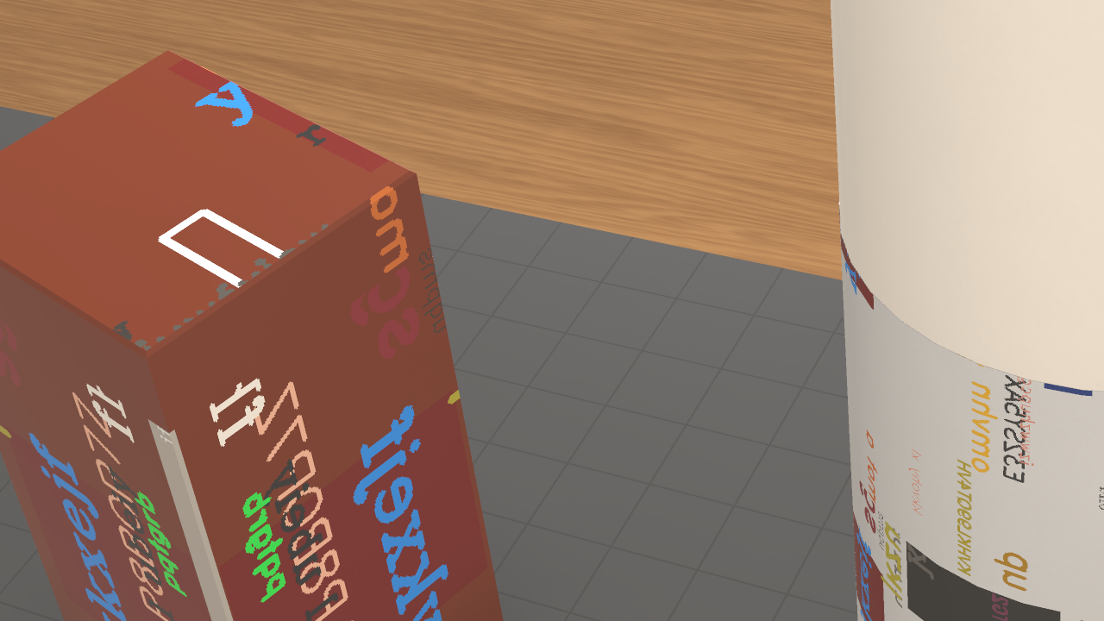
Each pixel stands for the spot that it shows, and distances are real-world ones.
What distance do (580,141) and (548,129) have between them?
0.103ft

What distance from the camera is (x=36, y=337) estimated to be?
1.357 feet

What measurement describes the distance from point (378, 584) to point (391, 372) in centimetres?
5.0

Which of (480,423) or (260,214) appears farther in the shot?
(480,423)

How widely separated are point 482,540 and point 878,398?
147 millimetres

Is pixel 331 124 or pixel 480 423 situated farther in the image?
pixel 331 124

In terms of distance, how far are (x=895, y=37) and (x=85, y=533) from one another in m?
0.226

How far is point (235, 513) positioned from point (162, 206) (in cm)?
5.9

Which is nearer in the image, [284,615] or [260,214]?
[260,214]

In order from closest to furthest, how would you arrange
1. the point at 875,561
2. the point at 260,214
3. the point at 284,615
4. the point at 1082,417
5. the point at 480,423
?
the point at 1082,417 < the point at 875,561 < the point at 260,214 < the point at 284,615 < the point at 480,423

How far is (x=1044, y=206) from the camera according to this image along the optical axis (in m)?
0.296

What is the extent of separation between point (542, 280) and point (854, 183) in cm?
27.2

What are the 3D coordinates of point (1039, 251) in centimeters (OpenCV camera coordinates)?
(6.6, -0.8, 30.1)

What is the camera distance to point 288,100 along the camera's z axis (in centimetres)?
185.5

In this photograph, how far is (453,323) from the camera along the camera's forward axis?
0.587m

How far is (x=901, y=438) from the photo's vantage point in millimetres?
345

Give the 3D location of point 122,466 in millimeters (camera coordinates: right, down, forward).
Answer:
(-80, 29, 418)

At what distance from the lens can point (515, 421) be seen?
554 mm

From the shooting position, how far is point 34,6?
2024 millimetres

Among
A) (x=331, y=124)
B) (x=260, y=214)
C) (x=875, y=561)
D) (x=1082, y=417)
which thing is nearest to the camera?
(x=1082, y=417)

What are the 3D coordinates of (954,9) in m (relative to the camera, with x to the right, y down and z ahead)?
(0.052, -0.039, 0.286)

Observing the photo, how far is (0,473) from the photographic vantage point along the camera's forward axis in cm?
56.2

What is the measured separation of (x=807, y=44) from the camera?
1828 mm
